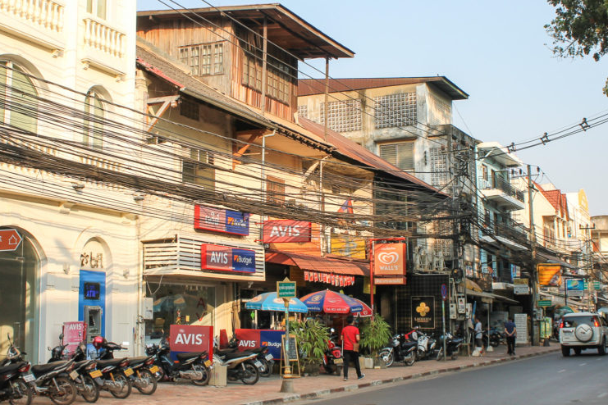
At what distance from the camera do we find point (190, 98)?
2170 cm

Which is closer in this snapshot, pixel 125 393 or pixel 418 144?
pixel 125 393

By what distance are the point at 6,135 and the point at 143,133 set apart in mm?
4588

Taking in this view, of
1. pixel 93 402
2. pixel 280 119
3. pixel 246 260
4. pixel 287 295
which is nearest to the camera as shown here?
pixel 93 402

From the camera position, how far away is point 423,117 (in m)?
42.8

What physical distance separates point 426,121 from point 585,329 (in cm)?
1507

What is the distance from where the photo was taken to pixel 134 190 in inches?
787

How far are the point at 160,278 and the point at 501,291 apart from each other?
35.8 m

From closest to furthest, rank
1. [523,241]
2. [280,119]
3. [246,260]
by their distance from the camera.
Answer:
1. [246,260]
2. [280,119]
3. [523,241]

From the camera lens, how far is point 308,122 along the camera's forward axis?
35528mm

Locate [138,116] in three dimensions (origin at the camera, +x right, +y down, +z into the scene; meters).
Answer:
(-4.58, -2.39, 20.13)

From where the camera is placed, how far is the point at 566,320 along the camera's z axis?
33.6m

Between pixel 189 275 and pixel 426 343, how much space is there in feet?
38.6

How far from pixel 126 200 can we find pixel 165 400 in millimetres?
6411

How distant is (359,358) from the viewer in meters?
25.1

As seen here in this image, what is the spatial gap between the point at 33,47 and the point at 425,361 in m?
19.4

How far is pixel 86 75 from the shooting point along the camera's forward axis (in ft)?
61.0

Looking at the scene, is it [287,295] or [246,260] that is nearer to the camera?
[287,295]

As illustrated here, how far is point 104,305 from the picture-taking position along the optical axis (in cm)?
1899

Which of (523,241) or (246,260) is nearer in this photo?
(246,260)

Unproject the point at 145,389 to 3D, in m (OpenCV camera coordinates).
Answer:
(-3.47, 4.11, 16.07)

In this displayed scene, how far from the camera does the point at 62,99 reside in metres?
17.6

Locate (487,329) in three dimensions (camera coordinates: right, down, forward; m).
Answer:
(9.51, 6.60, 38.69)
